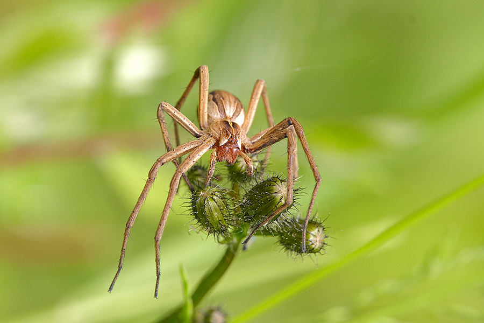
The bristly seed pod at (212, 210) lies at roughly 5.8 centimetres from the camera.
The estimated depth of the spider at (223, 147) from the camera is 7.4 centimetres.
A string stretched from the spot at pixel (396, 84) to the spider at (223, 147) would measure 3.3 centimetres.
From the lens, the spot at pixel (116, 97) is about 10.4 centimetres away.
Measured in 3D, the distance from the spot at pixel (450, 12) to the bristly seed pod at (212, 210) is 5.5 centimetres.
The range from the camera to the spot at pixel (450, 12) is 9.3 centimetres.
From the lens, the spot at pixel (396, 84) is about 9.4 centimetres away.
